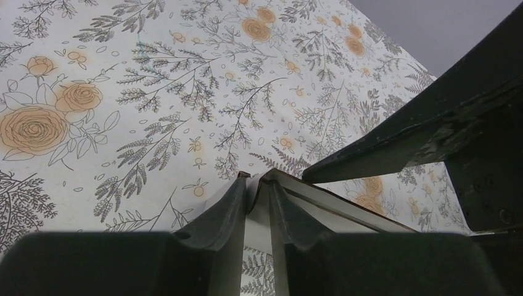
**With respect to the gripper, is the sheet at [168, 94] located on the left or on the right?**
Left.

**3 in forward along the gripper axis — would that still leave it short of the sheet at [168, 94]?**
Yes.

